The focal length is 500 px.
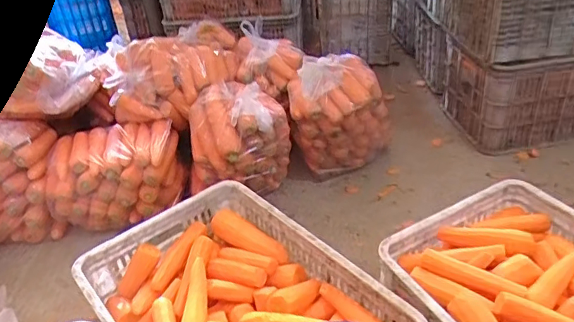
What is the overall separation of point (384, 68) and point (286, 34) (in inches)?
20.34

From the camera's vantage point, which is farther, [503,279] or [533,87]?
[533,87]

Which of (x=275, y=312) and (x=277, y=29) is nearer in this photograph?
(x=275, y=312)

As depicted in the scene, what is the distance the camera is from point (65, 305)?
3.797 ft

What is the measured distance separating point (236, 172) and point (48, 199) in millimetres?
492

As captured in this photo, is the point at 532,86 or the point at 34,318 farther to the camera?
the point at 532,86

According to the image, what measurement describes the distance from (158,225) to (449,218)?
547 mm

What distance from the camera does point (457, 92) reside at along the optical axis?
180.9 centimetres

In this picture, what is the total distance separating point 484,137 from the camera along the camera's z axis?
5.204ft

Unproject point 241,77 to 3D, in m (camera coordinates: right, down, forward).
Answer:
(-0.147, -0.270, 1.641)

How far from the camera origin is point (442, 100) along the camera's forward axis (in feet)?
6.46

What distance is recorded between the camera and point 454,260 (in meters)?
0.81

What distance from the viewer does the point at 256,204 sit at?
3.342 ft

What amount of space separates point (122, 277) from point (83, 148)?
1.746ft

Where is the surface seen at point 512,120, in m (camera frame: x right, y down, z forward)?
(0.677, -0.122, 1.511)

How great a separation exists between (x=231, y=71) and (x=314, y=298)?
972 mm

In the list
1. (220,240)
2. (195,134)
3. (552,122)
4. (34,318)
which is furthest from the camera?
(552,122)

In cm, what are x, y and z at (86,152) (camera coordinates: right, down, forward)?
(-53.4, -2.3, 134.3)

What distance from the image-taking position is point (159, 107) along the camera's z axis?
1.44 m

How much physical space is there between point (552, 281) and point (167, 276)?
639 mm

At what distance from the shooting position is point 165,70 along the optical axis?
144.4 centimetres

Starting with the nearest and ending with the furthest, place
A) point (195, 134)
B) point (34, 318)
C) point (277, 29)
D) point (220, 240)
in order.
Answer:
point (220, 240) → point (34, 318) → point (195, 134) → point (277, 29)

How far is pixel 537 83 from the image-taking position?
1399mm
